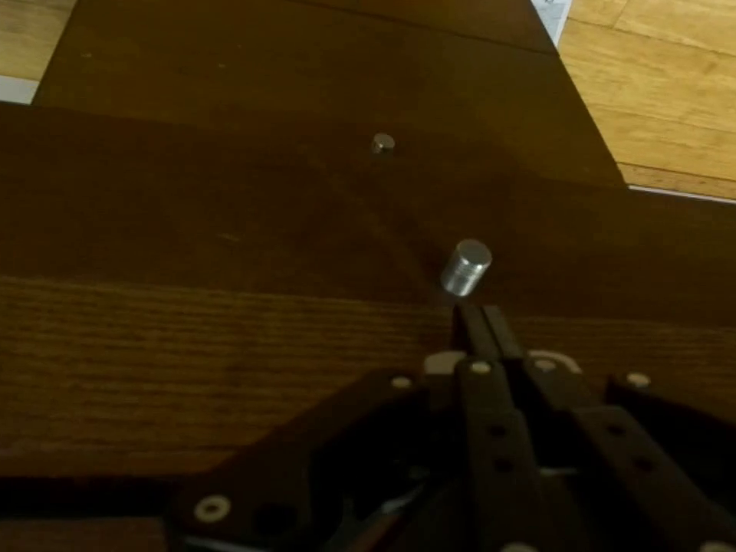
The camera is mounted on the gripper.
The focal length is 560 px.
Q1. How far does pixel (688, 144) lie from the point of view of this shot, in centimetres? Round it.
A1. Estimated at 109 centimetres.

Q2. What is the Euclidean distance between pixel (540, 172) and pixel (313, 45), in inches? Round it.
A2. I'd say 7 inches.

